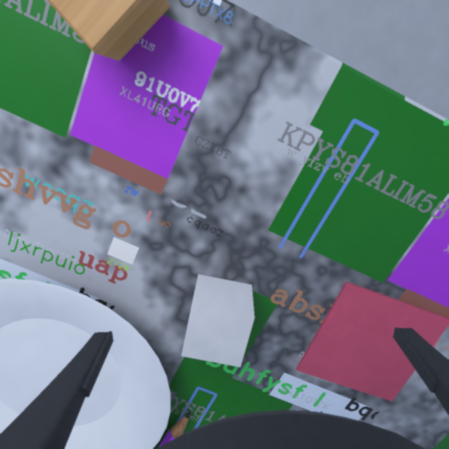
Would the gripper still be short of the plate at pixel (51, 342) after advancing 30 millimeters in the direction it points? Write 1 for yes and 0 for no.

1

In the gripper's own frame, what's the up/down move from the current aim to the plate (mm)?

The vertical component of the plate's offset from the gripper axis, in the wrist image, is 66 millimeters down.

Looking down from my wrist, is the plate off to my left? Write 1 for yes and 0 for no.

1

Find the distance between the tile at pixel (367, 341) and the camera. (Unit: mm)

In camera coordinates, the tile at pixel (367, 341) has a depth of 211 millimeters.

